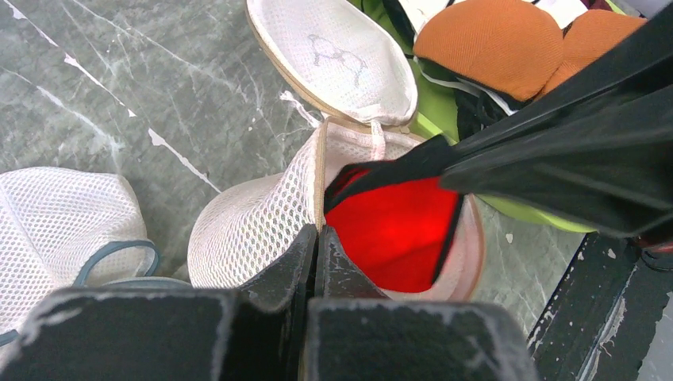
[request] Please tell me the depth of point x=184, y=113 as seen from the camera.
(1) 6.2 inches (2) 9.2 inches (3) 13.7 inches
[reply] (3) 13.7 inches
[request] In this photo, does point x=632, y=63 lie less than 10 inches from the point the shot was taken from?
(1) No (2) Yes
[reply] (2) Yes
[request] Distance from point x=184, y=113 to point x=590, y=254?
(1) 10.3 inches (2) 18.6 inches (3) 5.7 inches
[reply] (2) 18.6 inches
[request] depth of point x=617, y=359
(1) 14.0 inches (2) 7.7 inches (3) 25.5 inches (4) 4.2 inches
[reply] (1) 14.0 inches
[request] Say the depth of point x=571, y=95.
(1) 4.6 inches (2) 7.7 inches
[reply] (1) 4.6 inches
